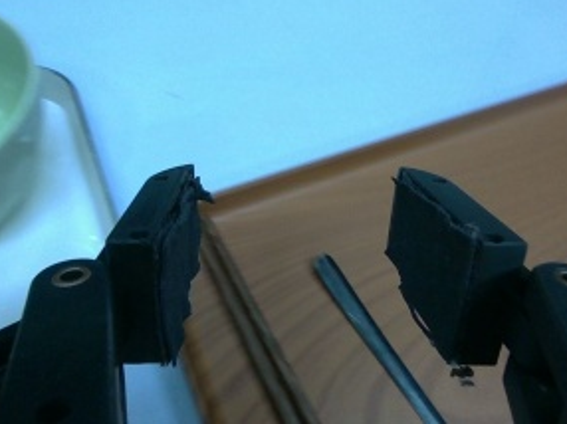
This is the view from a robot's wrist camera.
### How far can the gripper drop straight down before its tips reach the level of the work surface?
8.9 centimetres

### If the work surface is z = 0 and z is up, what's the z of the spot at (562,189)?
0.0 centimetres

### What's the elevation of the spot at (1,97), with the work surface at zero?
2.8 centimetres

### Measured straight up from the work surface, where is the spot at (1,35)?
6.0 centimetres

